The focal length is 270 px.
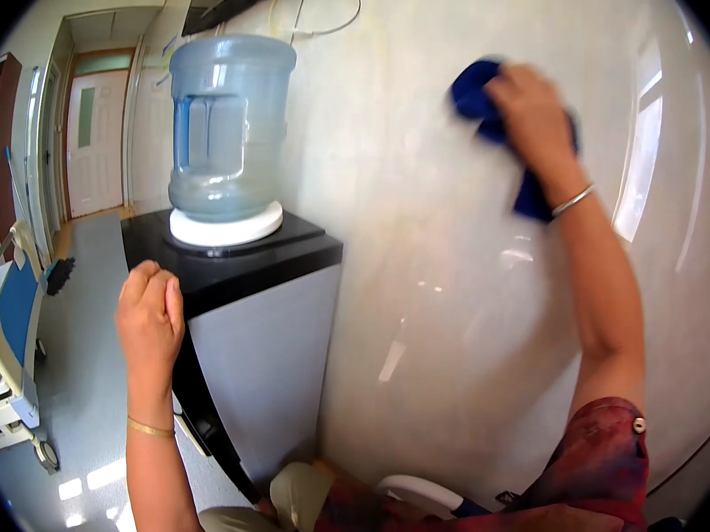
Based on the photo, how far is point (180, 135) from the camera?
0.265m

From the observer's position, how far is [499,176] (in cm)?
30.3

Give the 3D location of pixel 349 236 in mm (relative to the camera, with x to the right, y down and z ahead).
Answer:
(-9, -54, 489)

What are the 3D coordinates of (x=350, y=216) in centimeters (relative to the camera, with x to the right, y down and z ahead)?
(-0.8, -8.7, 47.6)

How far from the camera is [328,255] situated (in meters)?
0.402

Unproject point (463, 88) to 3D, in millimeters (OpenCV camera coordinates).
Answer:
(137, -225, 273)

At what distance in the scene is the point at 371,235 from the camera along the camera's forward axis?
1.502 feet

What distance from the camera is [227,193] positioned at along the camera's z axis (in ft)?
1.156

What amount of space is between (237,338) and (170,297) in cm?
13.1

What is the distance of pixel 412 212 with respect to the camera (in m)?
0.400

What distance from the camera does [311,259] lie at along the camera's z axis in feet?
1.228

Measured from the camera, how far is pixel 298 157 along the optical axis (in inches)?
20.58

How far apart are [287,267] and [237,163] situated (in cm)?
15.1

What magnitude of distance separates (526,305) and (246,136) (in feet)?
1.414

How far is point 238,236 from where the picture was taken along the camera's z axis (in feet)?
1.185
